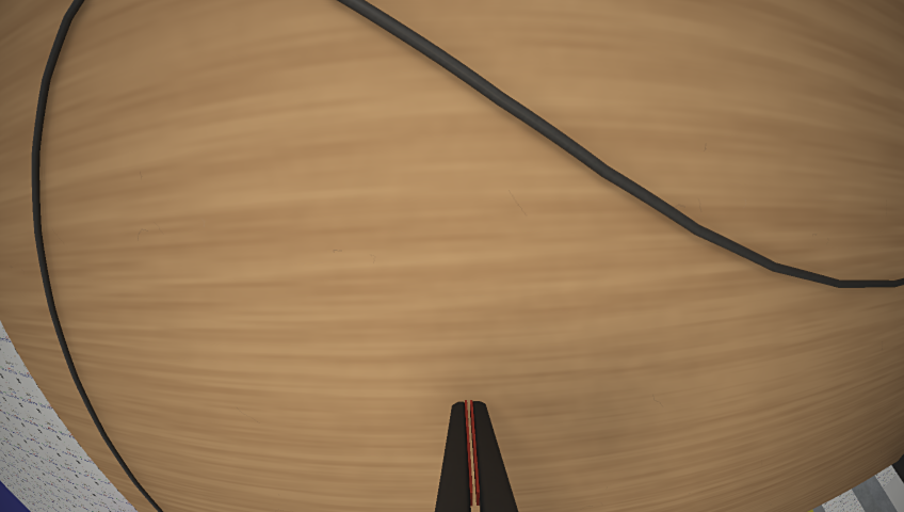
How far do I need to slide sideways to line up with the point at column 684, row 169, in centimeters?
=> right: 6.0 centimeters
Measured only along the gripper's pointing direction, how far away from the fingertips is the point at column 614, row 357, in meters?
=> 0.006 meters
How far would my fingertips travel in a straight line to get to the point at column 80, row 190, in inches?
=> 6.0 inches
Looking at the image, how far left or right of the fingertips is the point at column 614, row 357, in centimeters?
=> right: 5.1 centimeters
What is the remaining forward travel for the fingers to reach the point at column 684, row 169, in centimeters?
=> 0.6 centimeters
